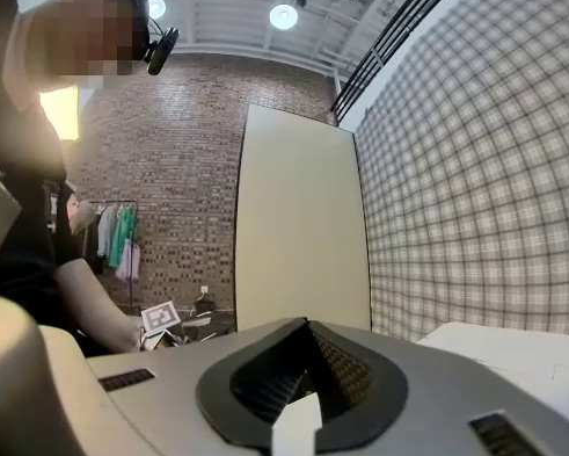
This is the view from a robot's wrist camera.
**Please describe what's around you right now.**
I'm in a high-ceilinged room with a brick wall at the back, a tall cream panel in front of it and a plaid-patterned wall on the right. A person in dark clothing is on the left, with a clothes rack behind them. Part of a gripper fills the bottom of my view, and round lights hang overhead.

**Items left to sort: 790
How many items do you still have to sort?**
I still have 790 items left to sort.

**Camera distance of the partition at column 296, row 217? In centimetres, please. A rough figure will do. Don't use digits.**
ninety-eight centimetres

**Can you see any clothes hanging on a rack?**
Yes, some clothes are hanging on a rack over on the left.

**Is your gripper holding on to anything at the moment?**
I can't see any object clearly held in my gripper, though there's a white shape at the bottom by its dark part that I can't identify.

